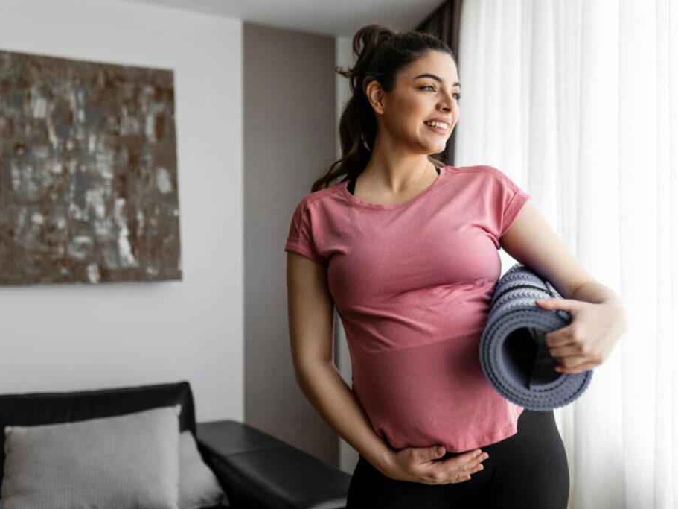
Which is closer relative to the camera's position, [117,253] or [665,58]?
[665,58]

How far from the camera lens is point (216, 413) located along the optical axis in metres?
3.14

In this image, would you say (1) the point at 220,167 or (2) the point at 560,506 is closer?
(2) the point at 560,506

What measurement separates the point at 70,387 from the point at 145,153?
1.03 metres

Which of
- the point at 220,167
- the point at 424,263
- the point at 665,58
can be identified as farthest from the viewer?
the point at 220,167

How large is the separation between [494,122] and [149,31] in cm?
158

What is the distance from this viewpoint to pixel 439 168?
1.22 metres

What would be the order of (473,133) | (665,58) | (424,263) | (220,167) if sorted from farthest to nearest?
(220,167)
(473,133)
(665,58)
(424,263)

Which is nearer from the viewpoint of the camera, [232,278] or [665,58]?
[665,58]

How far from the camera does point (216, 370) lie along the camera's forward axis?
3127 mm

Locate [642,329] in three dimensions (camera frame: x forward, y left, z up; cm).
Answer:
(167, -76, -19)

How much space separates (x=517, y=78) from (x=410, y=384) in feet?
5.35

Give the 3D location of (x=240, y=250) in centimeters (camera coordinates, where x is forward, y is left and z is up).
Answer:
(318, 46, 2)

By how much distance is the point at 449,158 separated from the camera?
2.81 meters

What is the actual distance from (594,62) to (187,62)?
6.18 feet

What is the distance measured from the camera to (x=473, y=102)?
262cm

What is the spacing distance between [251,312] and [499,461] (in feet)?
7.54

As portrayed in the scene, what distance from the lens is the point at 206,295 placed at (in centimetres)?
310

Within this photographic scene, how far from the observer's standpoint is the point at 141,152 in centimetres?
290

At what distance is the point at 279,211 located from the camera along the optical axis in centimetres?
327

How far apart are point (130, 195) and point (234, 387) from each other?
101 centimetres

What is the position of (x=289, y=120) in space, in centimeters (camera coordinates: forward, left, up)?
(330, 24, 66)

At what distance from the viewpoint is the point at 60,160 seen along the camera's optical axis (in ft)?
9.03
